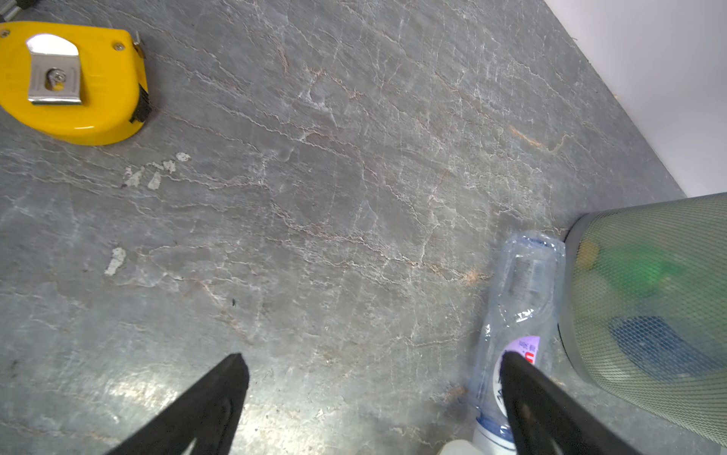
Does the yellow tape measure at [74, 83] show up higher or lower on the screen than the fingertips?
higher
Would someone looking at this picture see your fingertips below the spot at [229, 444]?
no
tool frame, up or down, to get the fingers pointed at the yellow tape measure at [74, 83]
up
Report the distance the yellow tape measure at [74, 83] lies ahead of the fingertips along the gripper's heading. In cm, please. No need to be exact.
~8 centimetres
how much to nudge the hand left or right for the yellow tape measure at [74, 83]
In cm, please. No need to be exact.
left: 14 centimetres
